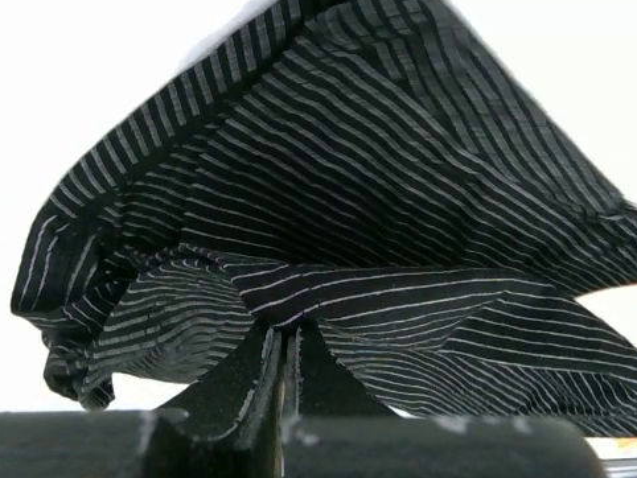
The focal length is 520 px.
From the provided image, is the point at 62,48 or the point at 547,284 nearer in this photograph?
the point at 62,48

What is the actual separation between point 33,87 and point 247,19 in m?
0.064

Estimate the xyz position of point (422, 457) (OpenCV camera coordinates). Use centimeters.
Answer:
(0.6, 1.3, 3.1)

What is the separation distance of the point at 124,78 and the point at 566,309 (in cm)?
20.3

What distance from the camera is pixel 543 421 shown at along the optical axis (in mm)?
33

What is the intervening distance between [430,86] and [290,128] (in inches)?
1.88

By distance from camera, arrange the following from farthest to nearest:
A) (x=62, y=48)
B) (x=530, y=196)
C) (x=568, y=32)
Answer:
(x=530, y=196), (x=568, y=32), (x=62, y=48)

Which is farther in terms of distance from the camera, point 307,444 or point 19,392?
point 19,392

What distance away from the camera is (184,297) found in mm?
192

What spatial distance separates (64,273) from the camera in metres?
0.186

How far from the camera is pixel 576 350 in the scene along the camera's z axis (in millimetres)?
229

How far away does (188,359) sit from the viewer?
0.215 meters

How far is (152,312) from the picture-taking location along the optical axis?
194 mm

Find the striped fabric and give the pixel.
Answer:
(366, 155)

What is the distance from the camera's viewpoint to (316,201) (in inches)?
7.79

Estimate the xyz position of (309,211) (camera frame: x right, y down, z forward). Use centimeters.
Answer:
(-0.3, -1.0, 20.1)

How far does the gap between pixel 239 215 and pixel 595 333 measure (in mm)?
163

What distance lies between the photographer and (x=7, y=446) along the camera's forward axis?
1.23 inches
